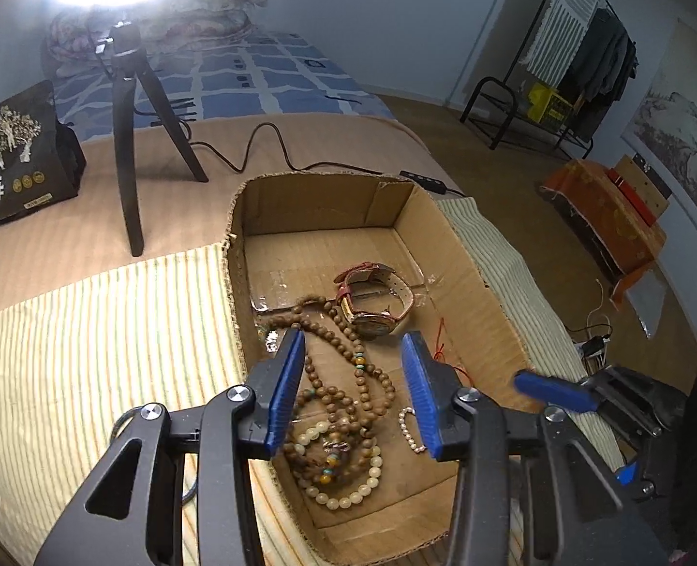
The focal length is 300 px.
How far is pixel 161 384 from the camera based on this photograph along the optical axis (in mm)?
169

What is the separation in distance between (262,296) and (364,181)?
0.435 ft

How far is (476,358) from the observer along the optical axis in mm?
224

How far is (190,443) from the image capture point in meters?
0.066

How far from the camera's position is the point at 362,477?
0.533 ft

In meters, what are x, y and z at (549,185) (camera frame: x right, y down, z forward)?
(1.083, -0.504, 1.277)

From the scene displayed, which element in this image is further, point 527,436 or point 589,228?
point 589,228

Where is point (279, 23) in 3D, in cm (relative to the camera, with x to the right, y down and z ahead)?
(-34.2, -124.0, 99.9)

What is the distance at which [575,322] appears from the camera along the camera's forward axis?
82.4cm

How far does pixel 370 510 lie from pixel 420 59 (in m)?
2.018

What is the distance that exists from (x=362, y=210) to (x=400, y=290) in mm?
88

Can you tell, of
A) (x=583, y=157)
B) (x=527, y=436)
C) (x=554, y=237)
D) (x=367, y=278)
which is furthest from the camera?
(x=583, y=157)

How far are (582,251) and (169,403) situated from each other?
161.6cm

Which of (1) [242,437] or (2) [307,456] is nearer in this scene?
(1) [242,437]

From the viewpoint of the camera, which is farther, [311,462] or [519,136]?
[519,136]

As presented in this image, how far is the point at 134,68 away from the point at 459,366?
1.202 feet

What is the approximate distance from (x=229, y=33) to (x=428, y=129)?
3.689 feet

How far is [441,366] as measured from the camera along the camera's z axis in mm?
96

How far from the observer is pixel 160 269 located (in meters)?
0.217

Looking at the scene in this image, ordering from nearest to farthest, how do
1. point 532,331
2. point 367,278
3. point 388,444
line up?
point 388,444, point 367,278, point 532,331

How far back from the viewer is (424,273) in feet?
0.900

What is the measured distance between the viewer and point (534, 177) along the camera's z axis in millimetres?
1457

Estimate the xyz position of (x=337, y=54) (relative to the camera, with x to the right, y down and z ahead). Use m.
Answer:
(-0.064, -1.226, 1.265)
